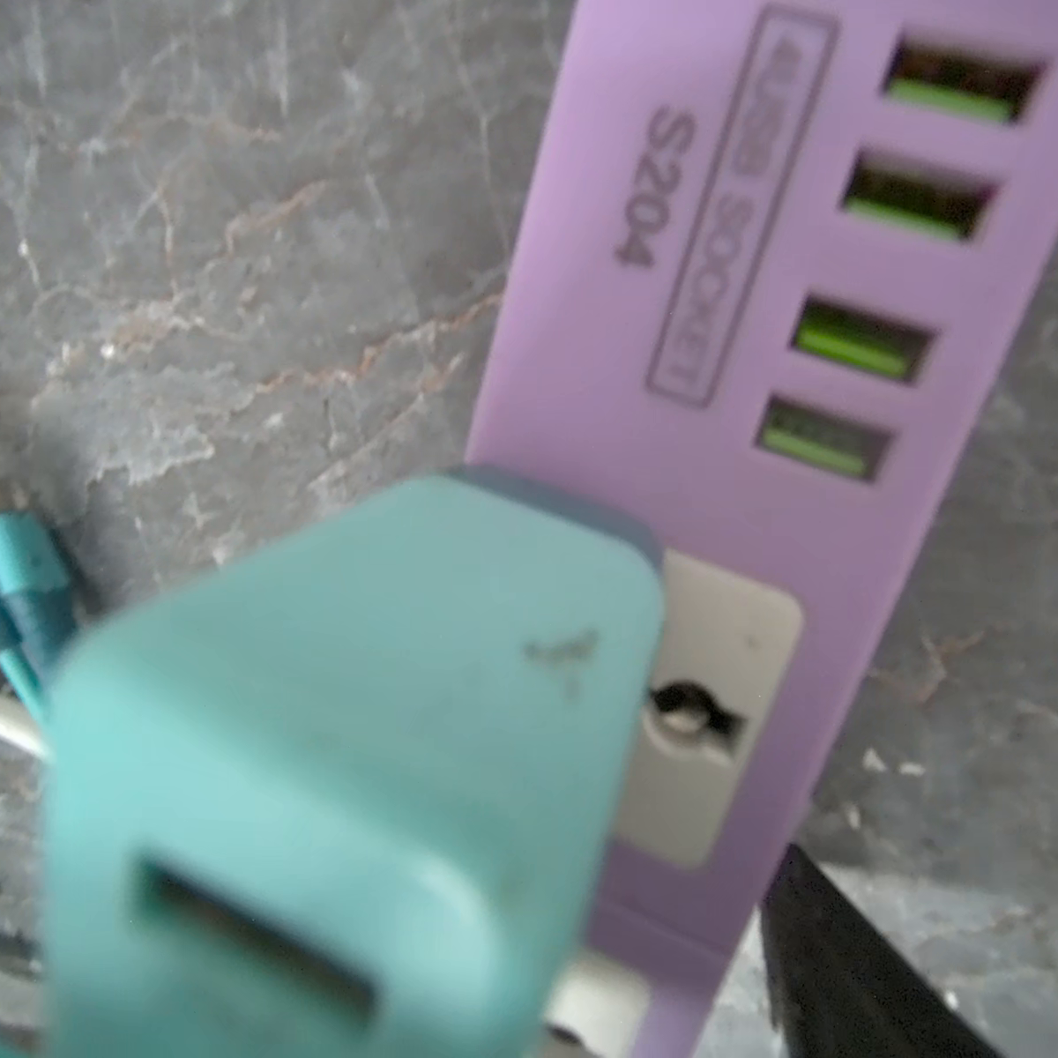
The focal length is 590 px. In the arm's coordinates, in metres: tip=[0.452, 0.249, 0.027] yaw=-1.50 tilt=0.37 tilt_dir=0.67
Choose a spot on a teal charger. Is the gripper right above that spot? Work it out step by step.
Teal charger: at (279, 916)
Where the gripper would land: (568, 807)
Error right in the image ~ -0.005 m
Error up in the image ~ 0.037 m (measured in the arm's xy plane; from this camera angle, the point appears below the landing spot)
Image right, in the arm's axes = (cos(yaw), sin(yaw)) = (cos(-1.50), sin(-1.50)) = (0.071, -0.997)
Image up, in the arm's axes = (-sin(yaw), cos(yaw)) = (0.997, 0.071)
Move = error right * image right + error up * image up = -0.005 * (0.071, -0.997) + 0.037 * (0.997, 0.071) = (0.037, 0.008) m
Target = tip + move = (0.452, 0.249) + (0.037, 0.008) = (0.489, 0.257) m
Length of the move = sqrt(0.037**2 + 0.008**2) = 0.038 m
Lined up (within 0.02 m)? 0.038 >= 0.02, so no
